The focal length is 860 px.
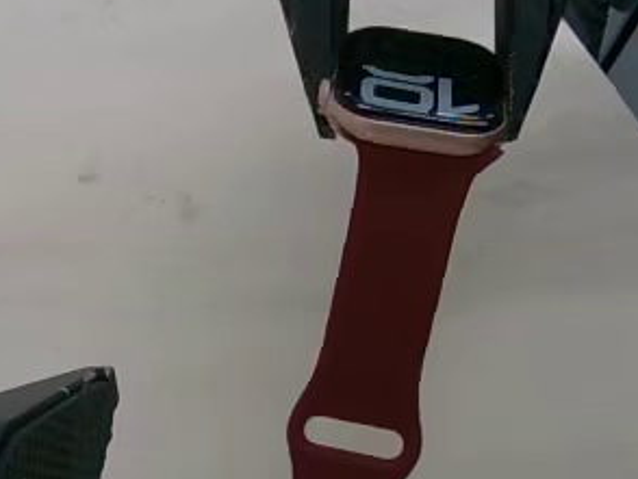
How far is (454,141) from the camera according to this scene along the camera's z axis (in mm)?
168

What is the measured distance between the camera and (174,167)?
0.371m

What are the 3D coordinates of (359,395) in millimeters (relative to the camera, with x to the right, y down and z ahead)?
(8, 33, 176)

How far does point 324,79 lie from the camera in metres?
0.186

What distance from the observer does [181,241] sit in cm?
33.1

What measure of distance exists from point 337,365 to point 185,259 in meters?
0.157

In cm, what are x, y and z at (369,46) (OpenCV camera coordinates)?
(1.1, -4.1, 18.7)

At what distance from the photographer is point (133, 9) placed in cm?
50.6

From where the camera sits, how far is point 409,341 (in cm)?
17.4

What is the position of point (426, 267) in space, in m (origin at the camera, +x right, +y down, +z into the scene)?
(0.022, 0.006, 0.174)

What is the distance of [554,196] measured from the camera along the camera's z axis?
340 mm

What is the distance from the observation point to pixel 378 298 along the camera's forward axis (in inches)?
6.89

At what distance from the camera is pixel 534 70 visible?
0.571 feet
